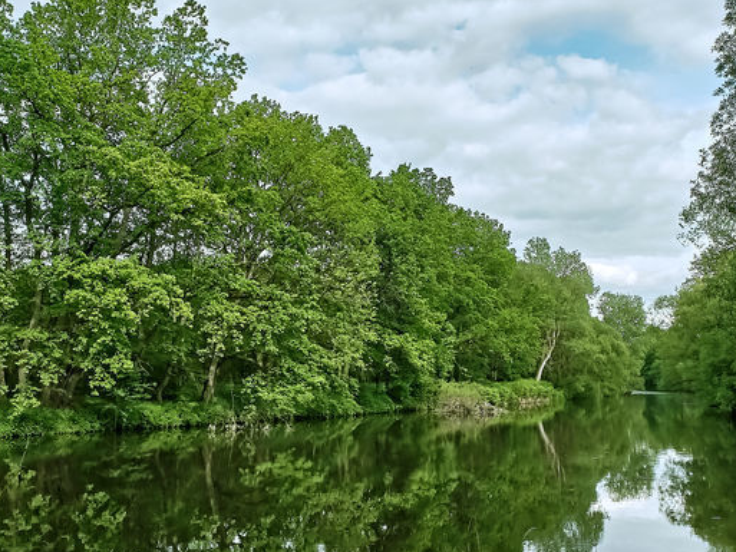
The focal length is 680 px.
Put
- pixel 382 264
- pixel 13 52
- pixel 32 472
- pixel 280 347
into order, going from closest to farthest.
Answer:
pixel 32 472 < pixel 13 52 < pixel 280 347 < pixel 382 264

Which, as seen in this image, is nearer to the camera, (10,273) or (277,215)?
(10,273)

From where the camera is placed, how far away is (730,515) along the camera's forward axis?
39.1ft

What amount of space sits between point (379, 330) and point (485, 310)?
439 inches

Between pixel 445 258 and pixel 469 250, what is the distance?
4846 mm

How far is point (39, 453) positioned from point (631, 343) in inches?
2683

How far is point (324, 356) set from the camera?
83.4 ft

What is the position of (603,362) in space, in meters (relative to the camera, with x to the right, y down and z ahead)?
(16.74, 6.02, 48.54)

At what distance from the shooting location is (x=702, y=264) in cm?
2507

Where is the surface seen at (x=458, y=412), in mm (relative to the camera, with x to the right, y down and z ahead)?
(4437, 6582, 33496)

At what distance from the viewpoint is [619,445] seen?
76.0 ft

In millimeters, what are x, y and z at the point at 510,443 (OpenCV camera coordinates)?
(4574, 5339, 22049)

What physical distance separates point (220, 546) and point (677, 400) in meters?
50.7

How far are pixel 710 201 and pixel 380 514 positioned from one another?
1452 cm

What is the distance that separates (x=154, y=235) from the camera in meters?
22.3

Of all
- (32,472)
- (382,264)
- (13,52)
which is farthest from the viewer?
(382,264)

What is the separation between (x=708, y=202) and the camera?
20.1m

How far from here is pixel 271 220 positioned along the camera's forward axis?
78.1 ft

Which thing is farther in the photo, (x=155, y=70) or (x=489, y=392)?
(x=489, y=392)

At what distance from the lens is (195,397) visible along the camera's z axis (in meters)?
24.7

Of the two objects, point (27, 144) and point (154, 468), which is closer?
point (154, 468)

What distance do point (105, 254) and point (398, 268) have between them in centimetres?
1474

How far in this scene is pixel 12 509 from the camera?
10.2 metres
